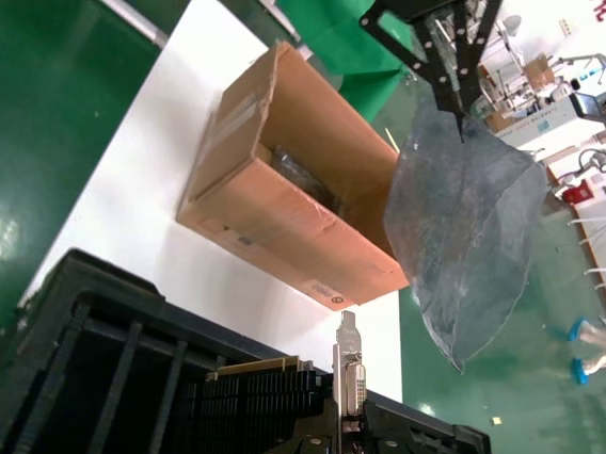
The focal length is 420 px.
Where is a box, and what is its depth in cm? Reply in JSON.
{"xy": [332, 256], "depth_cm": 57.9}
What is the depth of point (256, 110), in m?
0.511
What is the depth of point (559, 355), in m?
4.119
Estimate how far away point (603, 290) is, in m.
6.431
